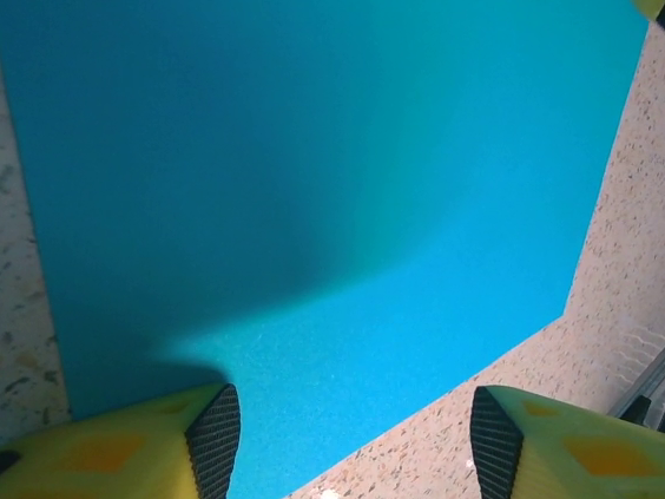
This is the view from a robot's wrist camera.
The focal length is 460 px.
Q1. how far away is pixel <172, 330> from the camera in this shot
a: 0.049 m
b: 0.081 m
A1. b: 0.081 m

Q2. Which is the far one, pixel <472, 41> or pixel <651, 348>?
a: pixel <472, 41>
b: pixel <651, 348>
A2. b: pixel <651, 348>

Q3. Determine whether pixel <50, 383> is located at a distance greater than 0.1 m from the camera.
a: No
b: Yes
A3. a: No

